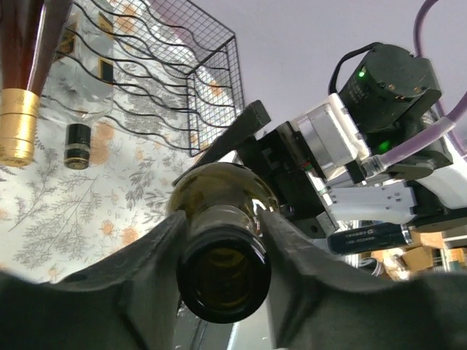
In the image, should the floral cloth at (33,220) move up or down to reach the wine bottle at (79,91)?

Up

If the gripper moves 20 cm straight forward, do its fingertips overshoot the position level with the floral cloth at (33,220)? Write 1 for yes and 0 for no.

1

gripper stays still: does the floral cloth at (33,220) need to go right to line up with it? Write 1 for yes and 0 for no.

1

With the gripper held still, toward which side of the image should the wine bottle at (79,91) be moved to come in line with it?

Right

